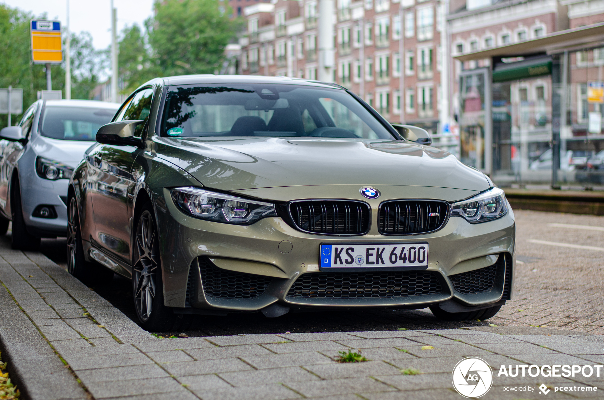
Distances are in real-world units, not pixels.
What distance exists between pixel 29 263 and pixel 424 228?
4252 mm

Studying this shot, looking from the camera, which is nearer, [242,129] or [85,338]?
[85,338]

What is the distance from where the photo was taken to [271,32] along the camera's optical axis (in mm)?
79750

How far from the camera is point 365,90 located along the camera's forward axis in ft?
224

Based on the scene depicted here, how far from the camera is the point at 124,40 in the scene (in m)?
77.8

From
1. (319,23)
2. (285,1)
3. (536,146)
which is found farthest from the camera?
(285,1)

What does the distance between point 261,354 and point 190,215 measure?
2.88ft

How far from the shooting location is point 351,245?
3.82m

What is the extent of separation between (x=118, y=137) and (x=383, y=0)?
6317cm

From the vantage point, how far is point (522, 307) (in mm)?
5453

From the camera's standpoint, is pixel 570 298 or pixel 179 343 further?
pixel 570 298

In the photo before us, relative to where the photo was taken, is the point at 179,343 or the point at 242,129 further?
the point at 242,129

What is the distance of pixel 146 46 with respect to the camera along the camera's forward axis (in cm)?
7094

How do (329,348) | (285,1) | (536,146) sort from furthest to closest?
(285,1)
(536,146)
(329,348)

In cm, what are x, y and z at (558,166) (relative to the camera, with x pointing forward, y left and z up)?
(1628, -540, 70)

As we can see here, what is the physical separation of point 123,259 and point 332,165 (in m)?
1.61

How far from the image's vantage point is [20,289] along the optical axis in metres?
5.21

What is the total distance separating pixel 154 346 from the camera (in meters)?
3.46

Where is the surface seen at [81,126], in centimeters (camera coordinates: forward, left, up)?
(900, 256, 85)

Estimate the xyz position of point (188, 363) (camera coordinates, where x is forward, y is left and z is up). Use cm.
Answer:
(314, 46, -66)

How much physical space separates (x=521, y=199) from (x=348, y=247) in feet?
42.8

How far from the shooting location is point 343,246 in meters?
3.82

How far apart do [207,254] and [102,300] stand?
52.8 inches
